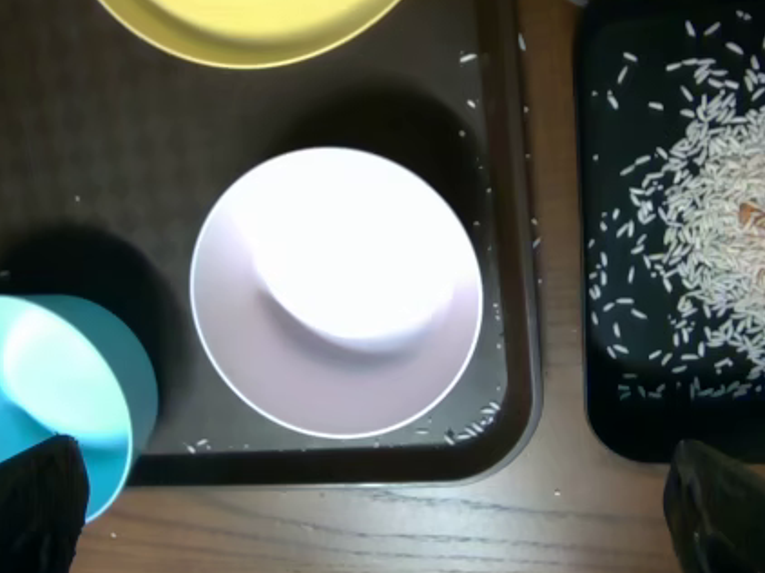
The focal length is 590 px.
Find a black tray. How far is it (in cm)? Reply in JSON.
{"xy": [125, 129], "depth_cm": 28.5}
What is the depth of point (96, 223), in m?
0.298
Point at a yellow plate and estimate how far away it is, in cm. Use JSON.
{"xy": [238, 8], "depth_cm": 26.2}
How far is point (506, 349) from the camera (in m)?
0.274
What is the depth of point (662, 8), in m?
0.234
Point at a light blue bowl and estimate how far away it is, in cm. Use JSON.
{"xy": [29, 365], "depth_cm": 32.0}
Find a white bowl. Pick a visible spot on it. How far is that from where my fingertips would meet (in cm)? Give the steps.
Where the fingertips would meet: at (366, 491), depth: about 9.5 cm
White bowl: at (339, 280), depth: about 27.8 cm
Forward = object depth - fingertip depth = 27.8 - 9.5 = 18.3 cm
Right of the fingertips: about -1.3 cm
Down from the fingertips: about -3.2 cm
Distance = sqrt(forward^2 + right^2 + down^2) = sqrt(18.3^2 + (-1.3)^2 + (-3.2)^2) = 18.6 cm
